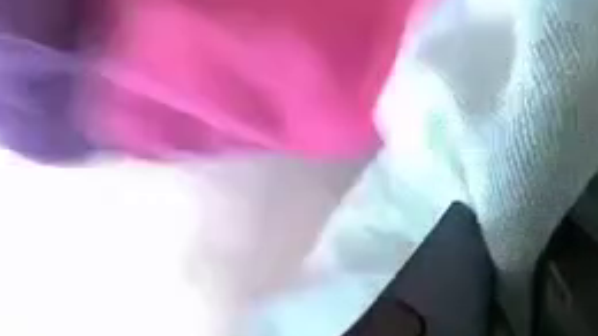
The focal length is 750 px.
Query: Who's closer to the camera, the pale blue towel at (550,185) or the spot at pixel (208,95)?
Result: Between the pale blue towel at (550,185) and the spot at pixel (208,95), the lens is nearest to the pale blue towel at (550,185).
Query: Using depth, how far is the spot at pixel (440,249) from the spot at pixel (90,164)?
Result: From the spot at pixel (440,249) to the spot at pixel (90,164) it is 19.3 cm.
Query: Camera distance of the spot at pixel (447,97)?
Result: The spot at pixel (447,97) appears at a camera distance of 9.9 cm.
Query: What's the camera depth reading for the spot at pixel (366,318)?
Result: From the viewpoint of this photo, the spot at pixel (366,318) is 7.1 cm away.
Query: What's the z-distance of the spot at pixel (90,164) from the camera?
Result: The photo places the spot at pixel (90,164) at a depth of 26.0 cm.
